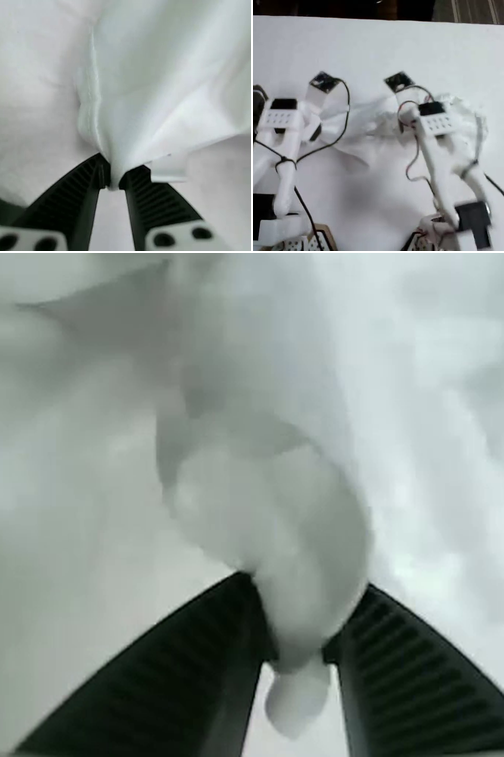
How far is the spot at column 497, row 698 located from the spot at column 22, row 336? In inches, please. 5.0
The spot at column 22, row 336 is how far from the camera? In inches, please. 6.3
Checking: how far is the spot at column 133, row 750 from the spot at column 16, row 468? In inches, please. 3.9
